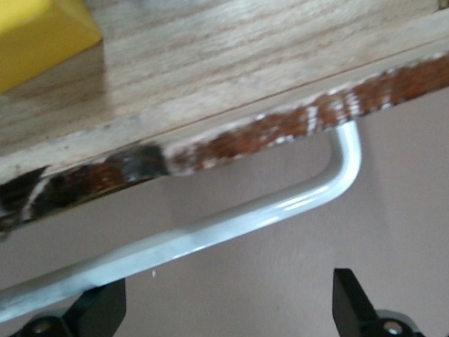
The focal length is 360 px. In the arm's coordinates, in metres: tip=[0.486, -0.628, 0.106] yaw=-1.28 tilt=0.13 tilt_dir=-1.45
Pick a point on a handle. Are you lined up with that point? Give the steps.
Handle: pixel (231, 223)
Going straight down, the gripper lands at: (219, 217)
Error right in the image ≈ 0.000 m
Error up in the image ≈ 0.040 m
Image right, in the arm's axes = (cos(yaw), sin(yaw)) = (cos(-1.28), sin(-1.28)) = (0.287, -0.958)
Image up, in the arm's axes = (-sin(yaw), cos(yaw)) = (0.958, 0.287)
Move = error right × image right + error up × image up = 0.000 × (0.287, -0.958) + 0.040 × (0.958, 0.287) = (0.038, 0.011) m
Target = tip + move = (0.486, -0.628) + (0.038, 0.011) = (0.524, -0.617) m
Length of the move = √(0.038² + 0.011²) = 0.040 m
Lined up (within 0.02 m)? 0.040 ≥ 0.02, so no
